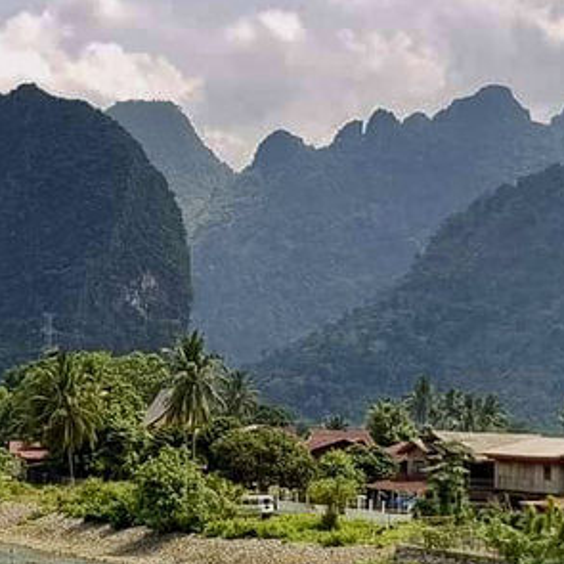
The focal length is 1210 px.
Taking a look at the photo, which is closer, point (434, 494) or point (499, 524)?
point (499, 524)

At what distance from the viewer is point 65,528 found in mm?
61774

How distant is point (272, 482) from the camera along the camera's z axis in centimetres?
6758

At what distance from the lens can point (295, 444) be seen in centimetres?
6926

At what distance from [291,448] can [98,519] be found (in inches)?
502

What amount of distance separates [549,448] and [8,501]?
102 ft

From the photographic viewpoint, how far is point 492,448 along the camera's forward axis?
216 ft

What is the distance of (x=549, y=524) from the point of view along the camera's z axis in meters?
42.3

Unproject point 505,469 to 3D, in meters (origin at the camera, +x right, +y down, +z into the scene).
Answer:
(11.42, 9.61, 61.87)

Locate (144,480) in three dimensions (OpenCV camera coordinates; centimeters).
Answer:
(-674, 974, 5838)

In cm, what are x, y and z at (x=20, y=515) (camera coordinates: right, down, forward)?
(-1470, 1310, 6654)

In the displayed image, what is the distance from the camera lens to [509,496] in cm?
6127

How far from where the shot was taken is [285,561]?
49.1 m

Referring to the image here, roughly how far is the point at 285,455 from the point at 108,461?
12829 mm

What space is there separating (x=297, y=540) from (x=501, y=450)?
53.0 ft

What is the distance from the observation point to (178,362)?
230 feet

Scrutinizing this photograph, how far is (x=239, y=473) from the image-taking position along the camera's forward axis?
67.6m

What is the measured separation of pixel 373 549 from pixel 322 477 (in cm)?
1859

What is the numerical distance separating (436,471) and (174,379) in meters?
18.6
